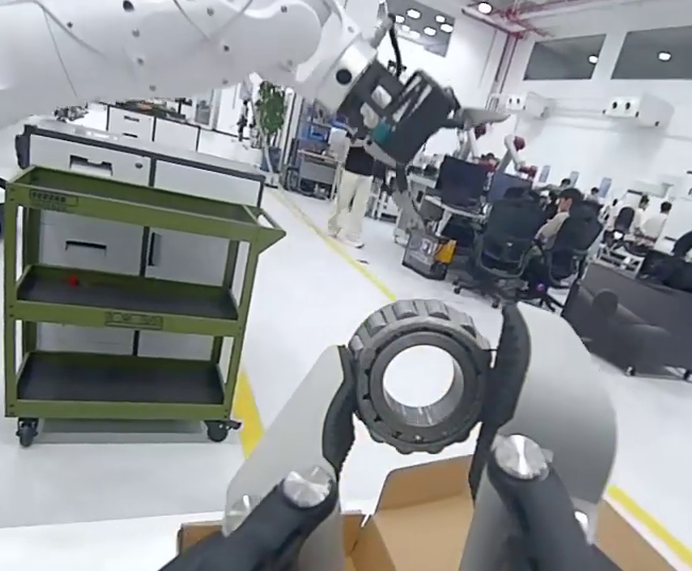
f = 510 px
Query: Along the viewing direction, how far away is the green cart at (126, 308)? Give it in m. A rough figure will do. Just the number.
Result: 1.6
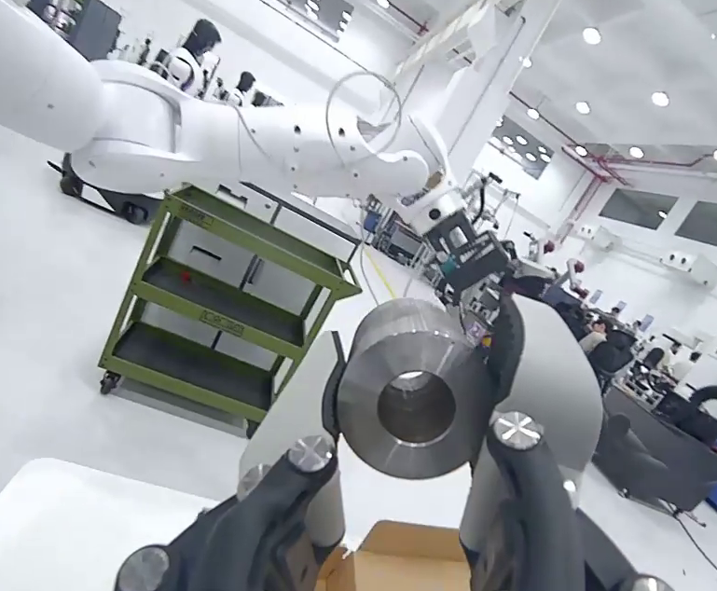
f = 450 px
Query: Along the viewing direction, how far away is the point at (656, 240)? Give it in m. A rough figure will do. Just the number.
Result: 6.4
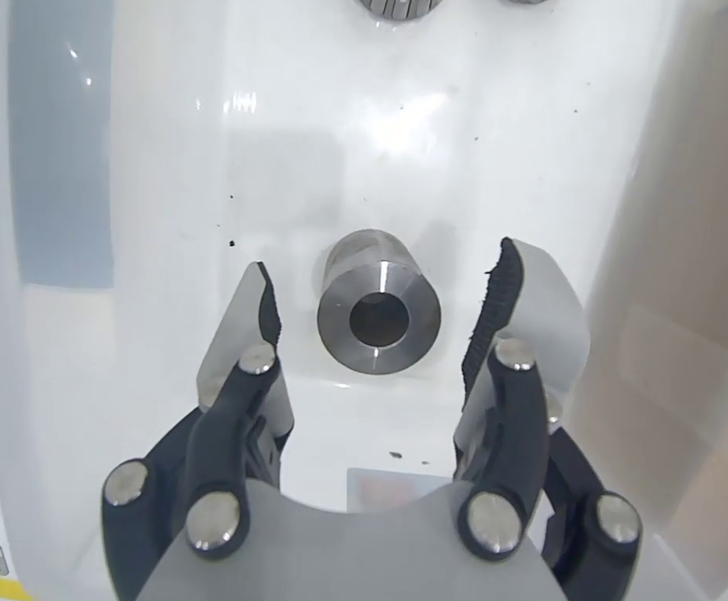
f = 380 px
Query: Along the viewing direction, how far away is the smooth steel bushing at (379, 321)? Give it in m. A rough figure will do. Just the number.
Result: 0.1
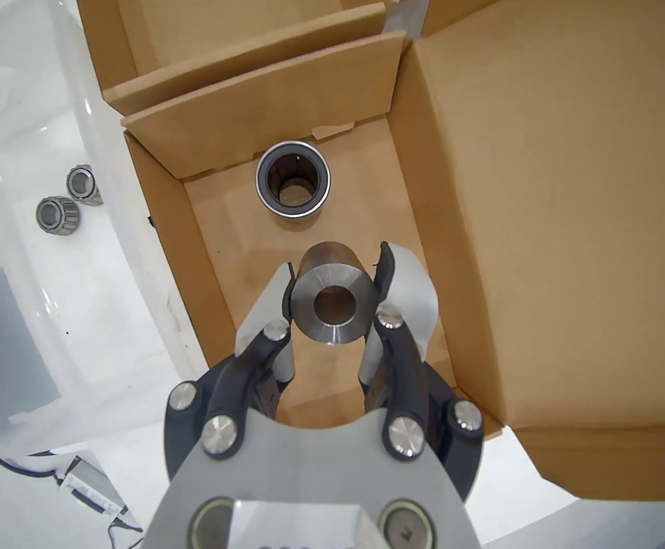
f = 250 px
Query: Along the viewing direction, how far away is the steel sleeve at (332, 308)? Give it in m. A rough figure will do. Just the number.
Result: 0.1
